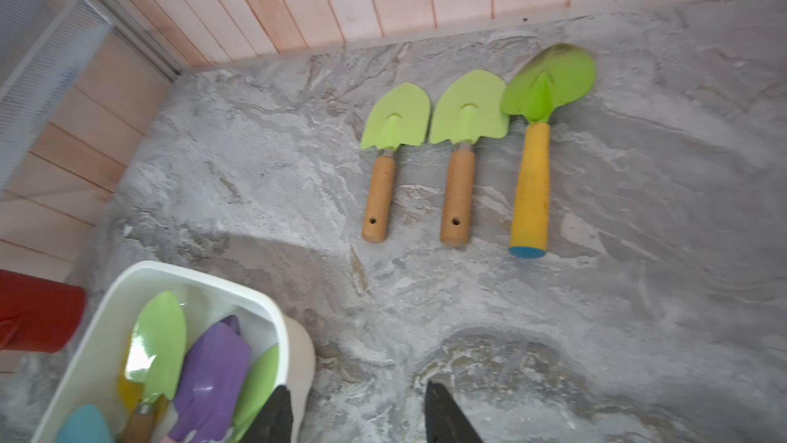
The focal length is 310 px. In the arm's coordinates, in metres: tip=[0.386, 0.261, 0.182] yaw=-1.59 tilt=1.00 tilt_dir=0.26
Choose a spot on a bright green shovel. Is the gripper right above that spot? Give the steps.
Bright green shovel: at (556, 78)
Going straight down, the gripper lands at: (453, 401)
Error right in the image ≈ 0.120 m
Error up in the image ≈ 0.224 m
Image right, in the arm's axes = (cos(yaw), sin(yaw)) = (cos(-1.59), sin(-1.59)) = (-0.019, -1.000)
Image up, in the arm's axes = (-sin(yaw), cos(yaw)) = (1.000, -0.019)
Move = error right × image right + error up × image up = 0.120 × (-0.019, -1.000) + 0.224 × (1.000, -0.019) = (0.222, -0.124) m
Target = tip + move = (0.386, 0.261) + (0.222, -0.124) = (0.608, 0.137) m
Distance to move = √(0.222² + (-0.124)²) = 0.254 m
Lined up (within 0.02 m)? 0.254 ≥ 0.02, so no
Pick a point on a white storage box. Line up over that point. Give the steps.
White storage box: at (98, 351)
Going straight down, the gripper lands at: (453, 401)
Error right in the image ≈ -0.333 m
Error up in the image ≈ 0.039 m
Image right, in the arm's axes = (cos(yaw), sin(yaw)) = (cos(-1.59), sin(-1.59)) = (-0.019, -1.000)
Image up, in the arm's axes = (-sin(yaw), cos(yaw)) = (1.000, -0.019)
Move = error right × image right + error up × image up = -0.333 × (-0.019, -1.000) + 0.039 × (1.000, -0.019) = (0.045, 0.332) m
Target = tip + move = (0.386, 0.261) + (0.045, 0.332) = (0.431, 0.593) m
Distance to move = √(0.045² + 0.332²) = 0.335 m
Lined up already (within 0.02 m)? 0.335 ≥ 0.02, so no
